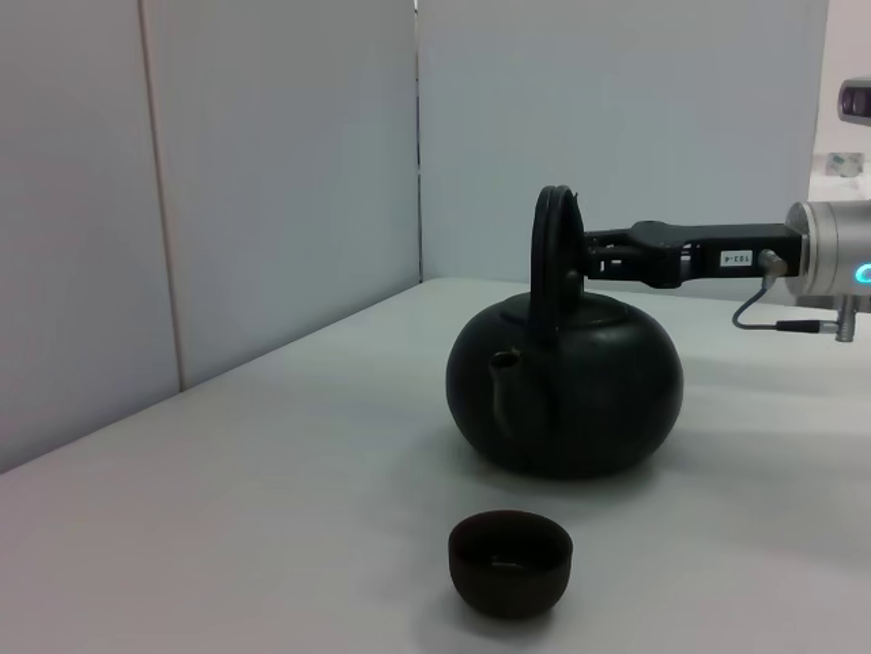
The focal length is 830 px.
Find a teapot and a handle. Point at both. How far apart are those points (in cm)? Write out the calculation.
Teapot: pixel (566, 378), depth: about 42.3 cm
Handle: pixel (558, 232), depth: about 43.1 cm
Difference in the image plane: about 7.5 cm
Depth difference = 43.1 - 42.3 = 0.8 cm
Distance = sqrt(difference in the image plane^2 + depth difference^2) = sqrt(7.5^2 + 0.8^2) = 7.5 cm
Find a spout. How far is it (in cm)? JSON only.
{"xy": [521, 408], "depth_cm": 39.9}
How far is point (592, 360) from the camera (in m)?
0.427
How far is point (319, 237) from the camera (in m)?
0.758
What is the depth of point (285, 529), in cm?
41.6
